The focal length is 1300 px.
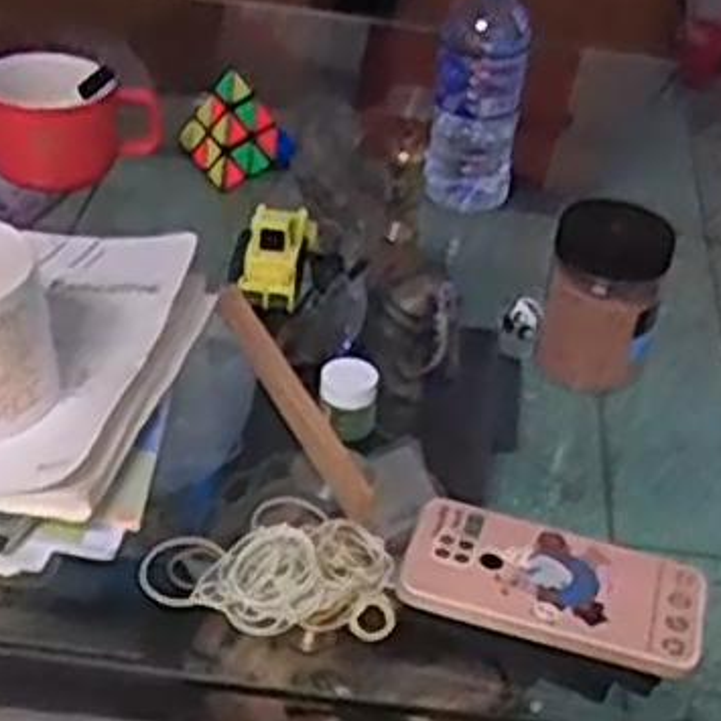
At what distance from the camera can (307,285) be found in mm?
919

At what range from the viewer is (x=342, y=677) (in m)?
0.813

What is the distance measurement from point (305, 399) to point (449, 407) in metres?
0.696

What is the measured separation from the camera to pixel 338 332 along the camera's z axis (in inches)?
34.80

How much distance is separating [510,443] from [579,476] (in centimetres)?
8.7

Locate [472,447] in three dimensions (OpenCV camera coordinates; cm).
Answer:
(12.8, 10.0, 148.3)

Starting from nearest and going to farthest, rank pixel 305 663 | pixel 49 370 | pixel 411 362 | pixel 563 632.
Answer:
pixel 563 632
pixel 49 370
pixel 305 663
pixel 411 362

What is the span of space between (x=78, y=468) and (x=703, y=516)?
0.917 meters

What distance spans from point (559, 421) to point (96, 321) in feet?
2.454

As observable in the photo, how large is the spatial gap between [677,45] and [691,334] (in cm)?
118.6

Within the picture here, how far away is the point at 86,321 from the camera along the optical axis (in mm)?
806

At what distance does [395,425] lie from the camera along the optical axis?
1.293 metres

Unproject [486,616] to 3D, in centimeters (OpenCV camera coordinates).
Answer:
(6.3, 12.8, 63.9)

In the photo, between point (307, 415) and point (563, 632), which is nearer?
point (563, 632)

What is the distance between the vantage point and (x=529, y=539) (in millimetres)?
680

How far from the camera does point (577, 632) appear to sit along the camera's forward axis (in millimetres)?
634

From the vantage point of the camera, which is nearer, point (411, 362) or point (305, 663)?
point (305, 663)

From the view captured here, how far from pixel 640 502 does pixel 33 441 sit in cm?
90.2

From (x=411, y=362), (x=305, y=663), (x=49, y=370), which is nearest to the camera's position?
(x=49, y=370)

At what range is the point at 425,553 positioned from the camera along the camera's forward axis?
26.13 inches

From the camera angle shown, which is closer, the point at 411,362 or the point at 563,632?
the point at 563,632

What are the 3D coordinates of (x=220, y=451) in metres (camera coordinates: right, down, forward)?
(-0.131, 0.086, 1.225)

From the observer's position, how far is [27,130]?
0.979 metres
